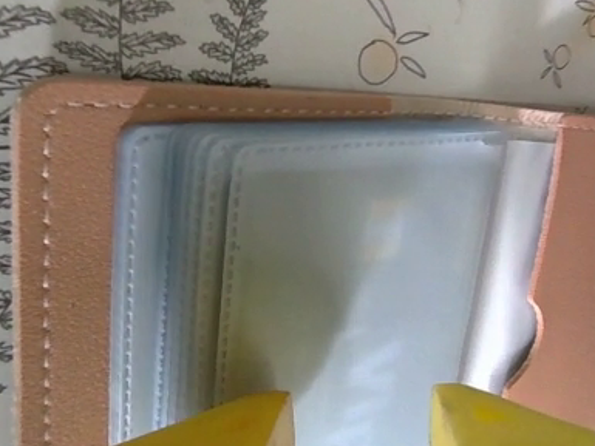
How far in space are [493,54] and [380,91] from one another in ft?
0.10

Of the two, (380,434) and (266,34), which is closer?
(266,34)

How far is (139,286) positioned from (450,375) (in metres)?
0.07

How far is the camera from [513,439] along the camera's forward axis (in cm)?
7.1

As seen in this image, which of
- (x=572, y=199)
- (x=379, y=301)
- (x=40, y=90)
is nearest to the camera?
(x=40, y=90)

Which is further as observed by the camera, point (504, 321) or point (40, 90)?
point (504, 321)

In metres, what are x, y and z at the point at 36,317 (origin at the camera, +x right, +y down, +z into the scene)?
(-0.035, 0.013, 0.084)

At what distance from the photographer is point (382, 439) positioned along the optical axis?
0.12 meters

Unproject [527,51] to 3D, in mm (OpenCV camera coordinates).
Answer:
(49, -36, 122)

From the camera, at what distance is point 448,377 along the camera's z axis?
0.12 meters

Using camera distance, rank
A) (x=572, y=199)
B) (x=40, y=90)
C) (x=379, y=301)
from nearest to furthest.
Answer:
1. (x=40, y=90)
2. (x=379, y=301)
3. (x=572, y=199)

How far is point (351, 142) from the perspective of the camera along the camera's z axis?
9.0cm

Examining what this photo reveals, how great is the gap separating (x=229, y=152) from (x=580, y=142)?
0.275ft

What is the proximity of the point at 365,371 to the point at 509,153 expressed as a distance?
5.0 cm

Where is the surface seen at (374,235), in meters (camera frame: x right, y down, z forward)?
(0.013, 0.002, 0.098)

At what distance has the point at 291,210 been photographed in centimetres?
8.8

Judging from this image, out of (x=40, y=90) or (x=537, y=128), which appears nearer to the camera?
(x=40, y=90)

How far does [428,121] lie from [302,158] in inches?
1.22

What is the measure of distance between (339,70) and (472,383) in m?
0.08

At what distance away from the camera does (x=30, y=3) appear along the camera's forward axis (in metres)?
0.07

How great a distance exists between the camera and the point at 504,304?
130 mm

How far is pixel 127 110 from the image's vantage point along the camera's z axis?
0.08m

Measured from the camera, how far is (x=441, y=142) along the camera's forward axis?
3.87 inches
